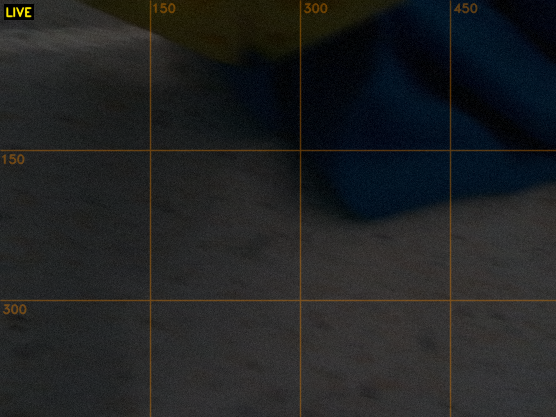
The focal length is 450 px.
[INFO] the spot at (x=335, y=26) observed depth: 0.075 m
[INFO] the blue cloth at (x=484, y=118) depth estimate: 0.130 m
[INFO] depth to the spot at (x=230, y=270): 0.091 m
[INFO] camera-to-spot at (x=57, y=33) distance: 0.091 m
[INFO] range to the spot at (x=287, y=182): 0.103 m
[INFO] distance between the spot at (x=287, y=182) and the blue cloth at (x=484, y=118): 0.065 m
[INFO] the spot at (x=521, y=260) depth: 0.127 m
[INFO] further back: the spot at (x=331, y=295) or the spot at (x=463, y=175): the spot at (x=463, y=175)
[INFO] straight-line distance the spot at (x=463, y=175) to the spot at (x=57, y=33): 0.102 m
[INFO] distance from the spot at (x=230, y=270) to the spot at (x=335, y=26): 0.049 m
